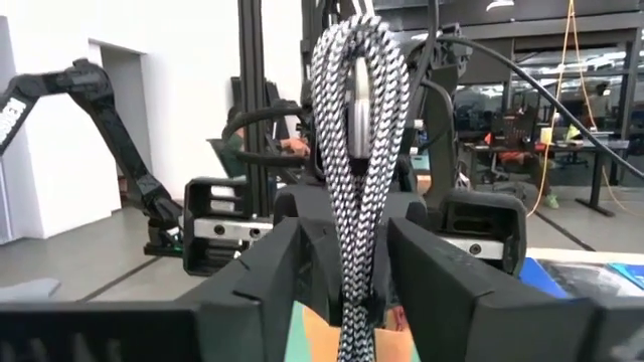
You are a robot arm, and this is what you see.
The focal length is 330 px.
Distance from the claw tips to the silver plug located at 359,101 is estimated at 4.3 cm.
